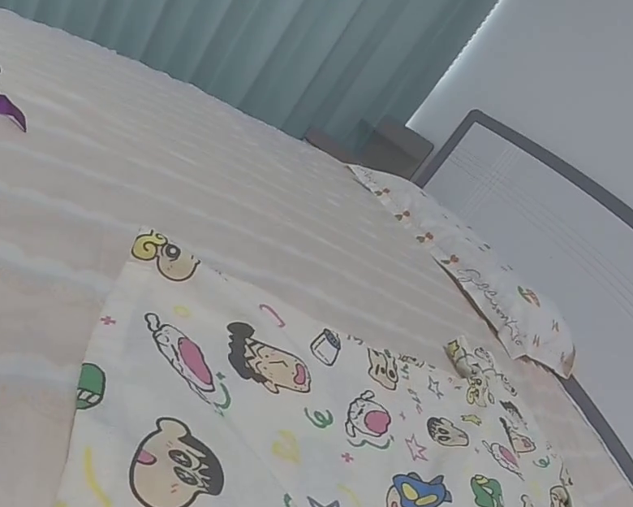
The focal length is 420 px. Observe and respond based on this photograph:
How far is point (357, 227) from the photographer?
30.91 inches

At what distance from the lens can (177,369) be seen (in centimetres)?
19.6

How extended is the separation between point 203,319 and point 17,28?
892 mm

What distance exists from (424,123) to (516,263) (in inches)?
31.36

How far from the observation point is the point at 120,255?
0.837 feet

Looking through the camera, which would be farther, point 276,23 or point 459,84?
point 459,84

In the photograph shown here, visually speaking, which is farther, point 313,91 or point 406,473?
point 313,91

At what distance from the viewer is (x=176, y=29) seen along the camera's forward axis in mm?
1307

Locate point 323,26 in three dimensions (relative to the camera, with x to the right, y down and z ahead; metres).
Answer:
(0.057, -0.834, 1.530)

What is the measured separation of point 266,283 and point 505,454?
291mm

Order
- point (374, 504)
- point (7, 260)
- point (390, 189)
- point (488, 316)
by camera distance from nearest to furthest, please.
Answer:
point (7, 260)
point (374, 504)
point (488, 316)
point (390, 189)

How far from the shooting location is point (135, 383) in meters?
0.171

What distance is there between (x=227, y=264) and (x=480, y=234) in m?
1.238

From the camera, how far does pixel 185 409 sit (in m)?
0.177

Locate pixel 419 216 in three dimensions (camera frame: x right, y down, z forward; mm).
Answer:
(265, -98, 1124)

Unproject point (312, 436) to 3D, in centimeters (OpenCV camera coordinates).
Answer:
(0.1, 10.2, 22.6)

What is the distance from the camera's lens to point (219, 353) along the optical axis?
23.1 cm

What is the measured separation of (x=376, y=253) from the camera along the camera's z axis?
72.1 centimetres

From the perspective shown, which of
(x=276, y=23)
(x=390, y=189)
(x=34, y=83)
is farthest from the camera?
(x=276, y=23)

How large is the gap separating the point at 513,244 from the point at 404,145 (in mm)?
648

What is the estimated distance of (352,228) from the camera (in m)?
0.755

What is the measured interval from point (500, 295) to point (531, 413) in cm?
36.5

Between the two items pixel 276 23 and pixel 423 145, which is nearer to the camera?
pixel 276 23
